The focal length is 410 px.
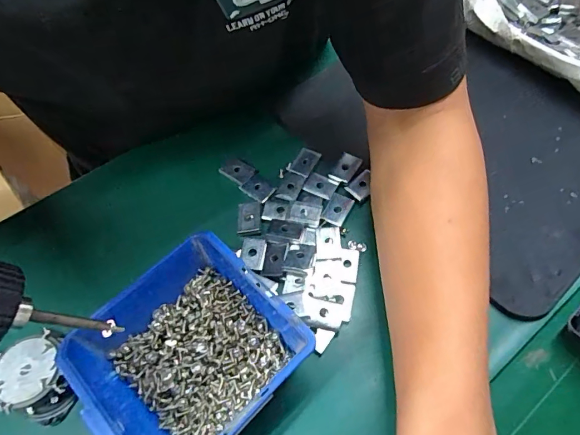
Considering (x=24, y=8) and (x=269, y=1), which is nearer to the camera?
(x=24, y=8)

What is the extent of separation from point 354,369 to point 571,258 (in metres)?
0.189

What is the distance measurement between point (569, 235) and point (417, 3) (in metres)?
0.225

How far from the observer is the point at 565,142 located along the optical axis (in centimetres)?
35.1

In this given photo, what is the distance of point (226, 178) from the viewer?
0.373m

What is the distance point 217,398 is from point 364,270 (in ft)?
0.449

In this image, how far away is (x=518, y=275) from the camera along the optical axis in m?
0.298

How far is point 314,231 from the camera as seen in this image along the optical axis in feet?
1.086

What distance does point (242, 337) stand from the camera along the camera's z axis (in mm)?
280

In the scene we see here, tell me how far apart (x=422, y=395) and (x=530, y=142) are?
274mm

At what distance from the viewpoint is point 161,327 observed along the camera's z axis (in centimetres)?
29.5

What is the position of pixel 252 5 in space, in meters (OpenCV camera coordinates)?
(-0.020, -0.122, 0.238)

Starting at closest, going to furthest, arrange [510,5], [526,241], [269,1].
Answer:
[269,1] < [526,241] < [510,5]

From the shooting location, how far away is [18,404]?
0.273m

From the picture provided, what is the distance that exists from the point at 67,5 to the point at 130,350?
8.17 inches

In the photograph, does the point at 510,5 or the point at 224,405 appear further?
the point at 510,5

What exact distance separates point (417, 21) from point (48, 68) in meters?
0.214

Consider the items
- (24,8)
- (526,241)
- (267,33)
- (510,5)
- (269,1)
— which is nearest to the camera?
(24,8)

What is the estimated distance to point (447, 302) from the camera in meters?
0.211

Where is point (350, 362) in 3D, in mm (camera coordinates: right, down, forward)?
(44, 103, 290)

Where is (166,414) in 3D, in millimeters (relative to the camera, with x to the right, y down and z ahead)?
(-76, 125, 272)

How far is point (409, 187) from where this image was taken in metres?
0.241
